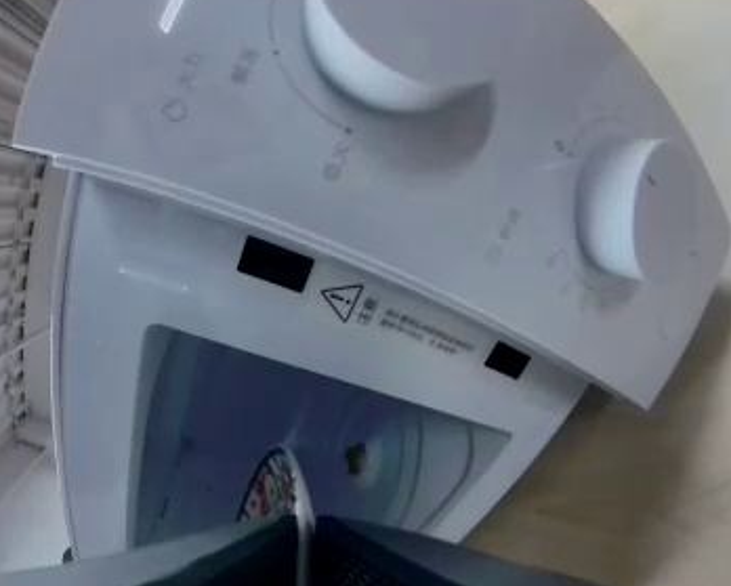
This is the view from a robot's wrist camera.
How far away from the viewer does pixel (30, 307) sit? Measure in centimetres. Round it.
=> 191
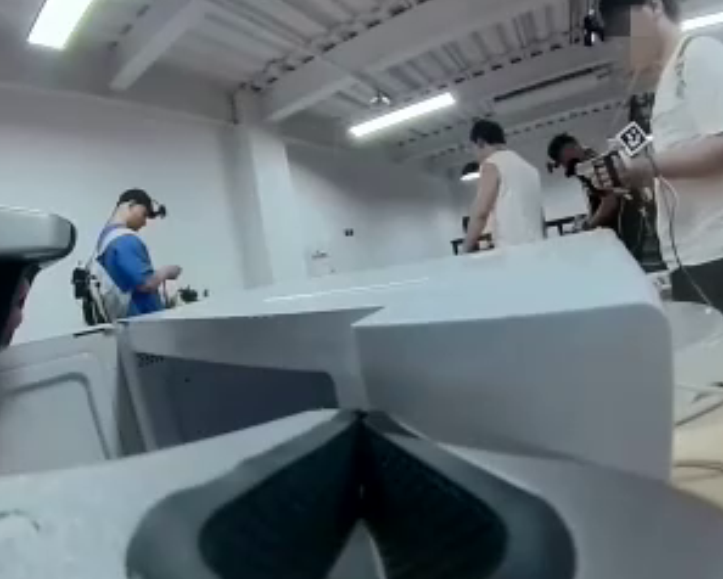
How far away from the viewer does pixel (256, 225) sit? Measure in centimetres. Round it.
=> 335
